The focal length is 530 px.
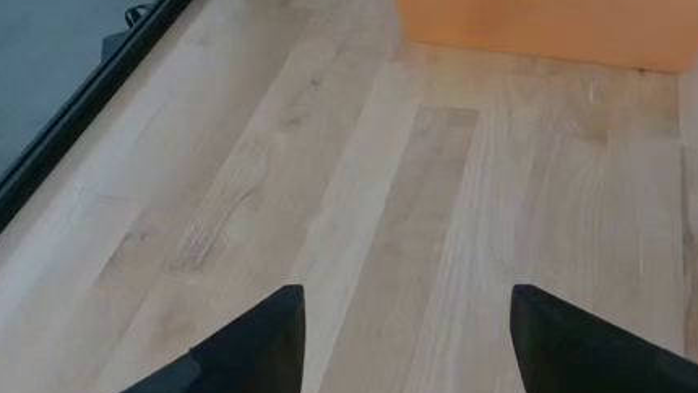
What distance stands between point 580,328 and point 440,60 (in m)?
0.399

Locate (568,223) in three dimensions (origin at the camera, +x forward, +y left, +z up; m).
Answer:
(0.331, -0.140, -0.017)

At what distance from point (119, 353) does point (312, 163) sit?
0.615 ft

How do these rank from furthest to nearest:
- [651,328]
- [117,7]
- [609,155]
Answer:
[117,7] → [609,155] → [651,328]

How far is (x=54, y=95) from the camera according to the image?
205.2cm

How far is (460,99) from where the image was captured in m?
0.420

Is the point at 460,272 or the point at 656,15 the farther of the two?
the point at 656,15

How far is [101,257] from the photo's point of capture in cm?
38.8

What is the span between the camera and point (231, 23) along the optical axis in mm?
553

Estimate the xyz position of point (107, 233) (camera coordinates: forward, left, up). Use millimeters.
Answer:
(402, 183, -28)

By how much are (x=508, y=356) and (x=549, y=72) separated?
0.241 meters

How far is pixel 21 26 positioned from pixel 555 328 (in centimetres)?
291.1

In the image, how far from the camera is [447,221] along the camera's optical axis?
1.147ft

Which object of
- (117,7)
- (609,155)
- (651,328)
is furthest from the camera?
(117,7)

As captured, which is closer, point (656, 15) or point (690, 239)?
point (690, 239)

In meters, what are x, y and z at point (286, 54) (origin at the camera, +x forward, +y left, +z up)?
(0.502, 0.058, 0.133)

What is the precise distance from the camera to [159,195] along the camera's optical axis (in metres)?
0.417

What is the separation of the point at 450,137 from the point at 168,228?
0.222m

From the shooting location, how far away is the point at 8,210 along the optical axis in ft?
1.414

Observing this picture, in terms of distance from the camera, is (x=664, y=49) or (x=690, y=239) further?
(x=664, y=49)

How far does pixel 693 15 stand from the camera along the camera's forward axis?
35.3 cm

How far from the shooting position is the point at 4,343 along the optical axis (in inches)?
14.05

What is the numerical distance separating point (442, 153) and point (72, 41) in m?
2.341
